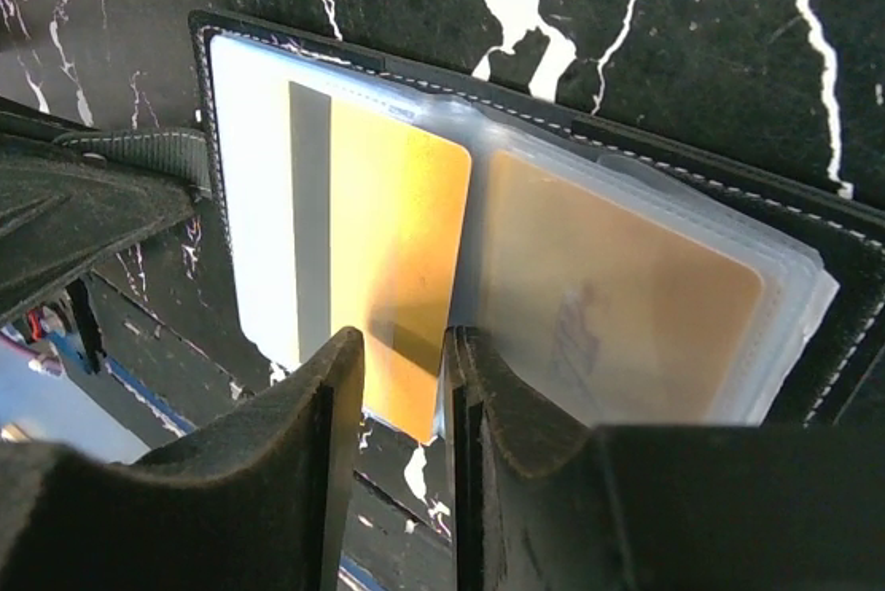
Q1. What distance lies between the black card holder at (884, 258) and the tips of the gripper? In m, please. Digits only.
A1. 0.096

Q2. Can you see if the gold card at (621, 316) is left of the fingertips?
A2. nope

